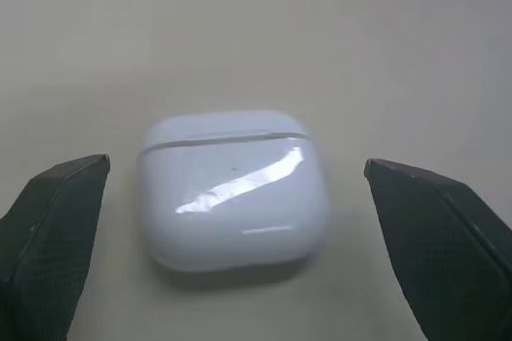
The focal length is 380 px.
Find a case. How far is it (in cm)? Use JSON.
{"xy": [233, 186], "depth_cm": 9.0}
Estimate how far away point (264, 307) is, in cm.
9.3
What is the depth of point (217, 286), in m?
0.10
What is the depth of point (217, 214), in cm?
8.6
